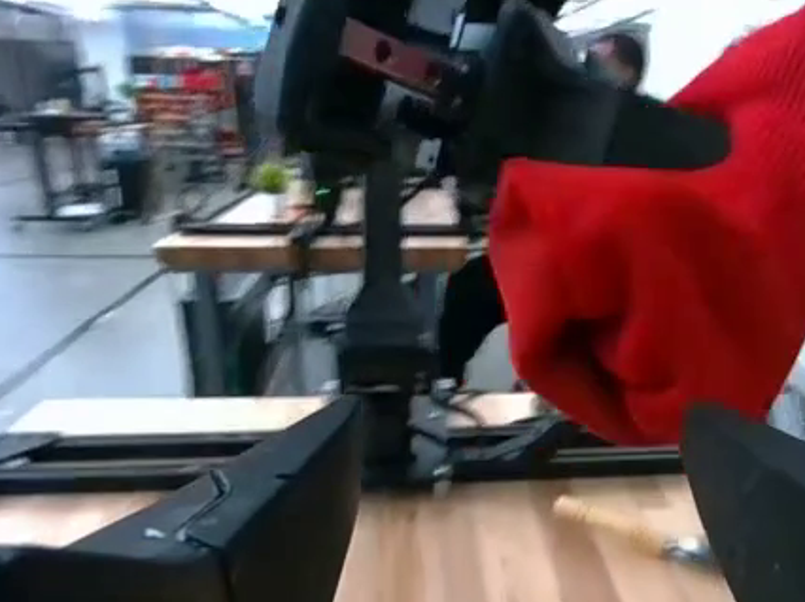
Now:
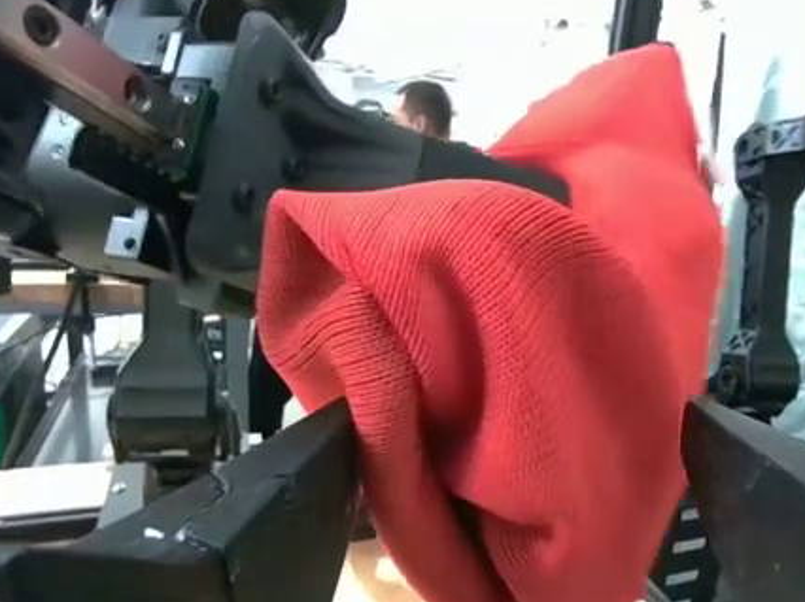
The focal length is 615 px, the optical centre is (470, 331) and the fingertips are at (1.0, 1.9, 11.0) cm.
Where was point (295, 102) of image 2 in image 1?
[534, 64]
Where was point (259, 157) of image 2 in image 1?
[508, 110]
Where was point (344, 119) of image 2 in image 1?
[567, 77]
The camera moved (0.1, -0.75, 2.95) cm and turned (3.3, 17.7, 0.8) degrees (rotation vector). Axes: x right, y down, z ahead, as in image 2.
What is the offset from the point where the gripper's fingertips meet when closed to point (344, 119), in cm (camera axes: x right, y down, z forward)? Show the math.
Same point in image 1: (567, 77)
Lens distortion: small, but the shift is too small to rely on once the turn is undone
Depth by eye ≈ 13.9 cm
Right of the camera = (x - centre x) × depth / focal length = (344 - 470) × 13.9 / 615 = -2.8 cm
Down from the camera = (y - centre y) × depth / focal length = (119 - 331) × 13.9 / 615 = -4.8 cm
From the fingertips = (right, down, depth) - fingertips = (-2.8, -4.8, 13.9) - (1.0, 1.9, 11.0) = (-3.8, -6.7, 2.9) cm
Between the fingers? no
